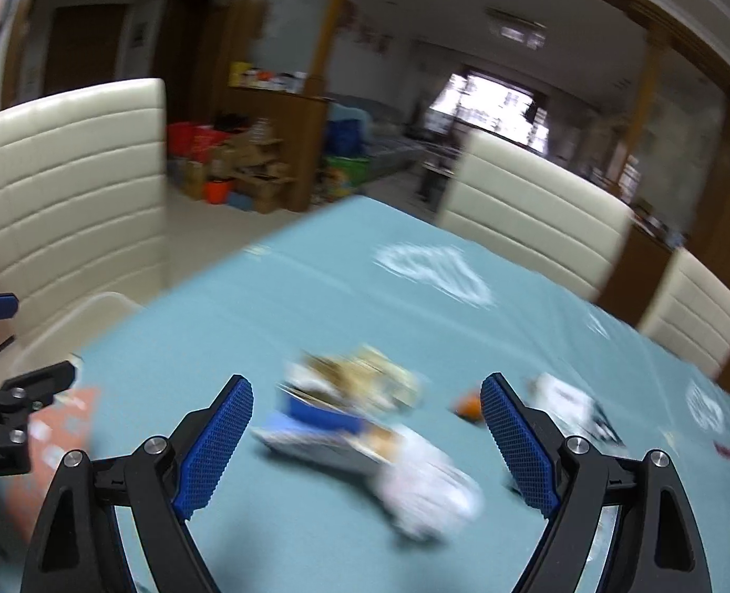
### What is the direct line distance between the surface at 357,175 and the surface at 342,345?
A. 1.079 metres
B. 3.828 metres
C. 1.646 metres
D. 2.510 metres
D. 2.510 metres

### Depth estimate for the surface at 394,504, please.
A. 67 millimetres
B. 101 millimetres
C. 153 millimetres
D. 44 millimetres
C. 153 millimetres

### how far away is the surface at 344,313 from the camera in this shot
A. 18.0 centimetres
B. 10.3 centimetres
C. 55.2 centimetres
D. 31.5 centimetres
D. 31.5 centimetres

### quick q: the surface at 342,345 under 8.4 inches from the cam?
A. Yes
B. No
B. No

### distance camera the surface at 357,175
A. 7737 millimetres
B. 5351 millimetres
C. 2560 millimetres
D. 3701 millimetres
C. 2560 millimetres

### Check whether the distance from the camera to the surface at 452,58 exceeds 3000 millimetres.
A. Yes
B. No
A. Yes

